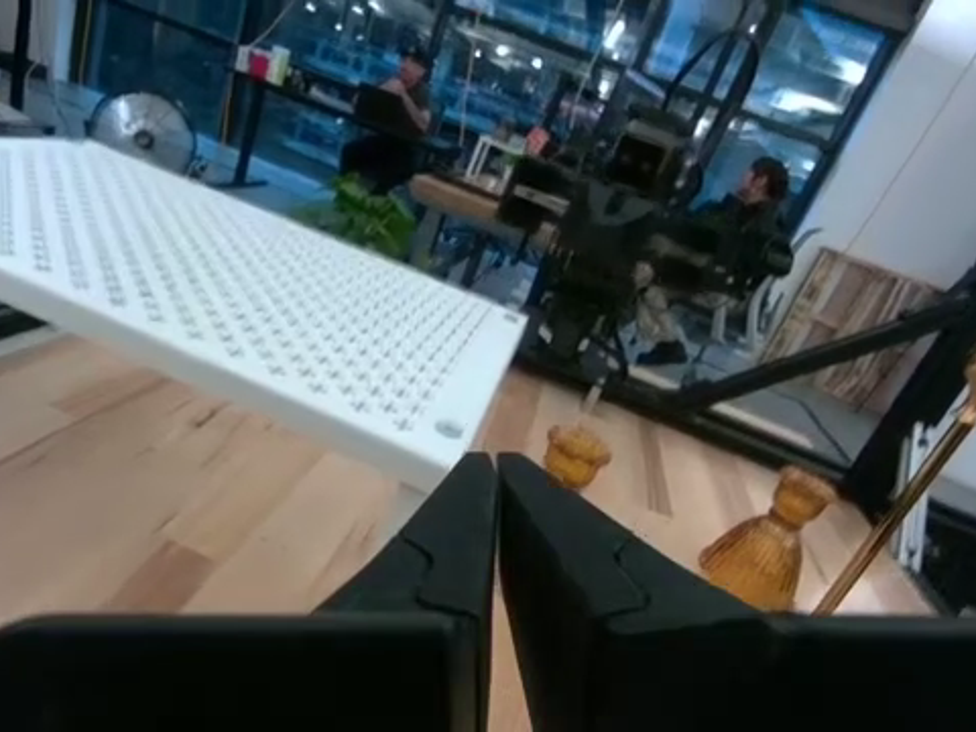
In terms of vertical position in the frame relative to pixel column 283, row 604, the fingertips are further up.
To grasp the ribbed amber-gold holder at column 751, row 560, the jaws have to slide right.
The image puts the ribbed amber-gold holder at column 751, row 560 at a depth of 45.2cm.
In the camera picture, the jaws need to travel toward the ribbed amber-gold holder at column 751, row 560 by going down.
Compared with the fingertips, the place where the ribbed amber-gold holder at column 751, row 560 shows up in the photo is lower.
